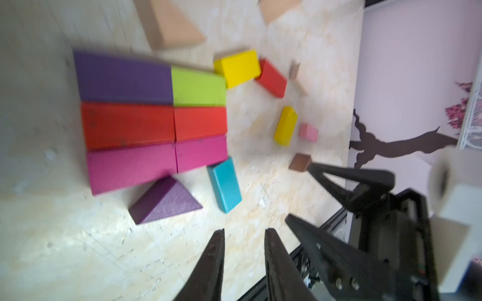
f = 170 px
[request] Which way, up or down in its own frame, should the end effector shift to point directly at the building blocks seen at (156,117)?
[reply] up
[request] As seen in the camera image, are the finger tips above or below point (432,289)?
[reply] above
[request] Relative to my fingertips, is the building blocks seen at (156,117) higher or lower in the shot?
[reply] higher
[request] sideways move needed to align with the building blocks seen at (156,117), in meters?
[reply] left by 0.072 meters
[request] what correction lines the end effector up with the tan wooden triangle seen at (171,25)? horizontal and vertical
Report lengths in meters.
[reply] left by 0.054 meters, up by 0.106 meters
